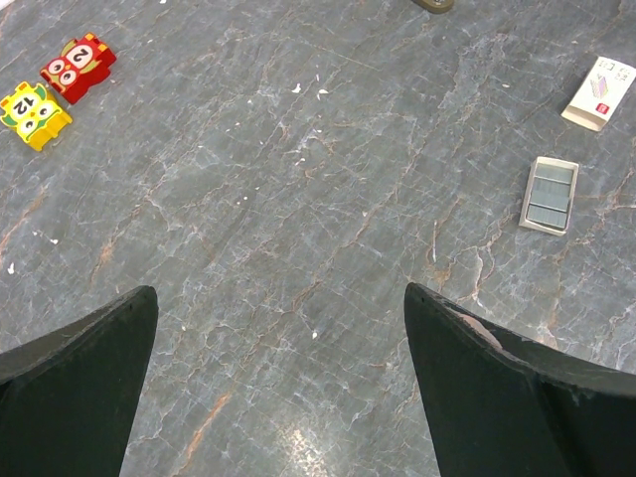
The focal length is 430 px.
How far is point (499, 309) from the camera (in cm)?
31.2
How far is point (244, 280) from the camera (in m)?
0.35
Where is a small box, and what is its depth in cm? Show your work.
Position in the image: (609, 79)
Edge pixels: (580, 124), (620, 63)
Span in the image = √((620 − 580)² + (124 − 63)²) = 73 px
True span ≈ 5.6 cm
Distance = focal length × true span / span in the image = 430 × 5.6 / 73 = 33.0 cm
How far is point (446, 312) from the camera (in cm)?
11.2
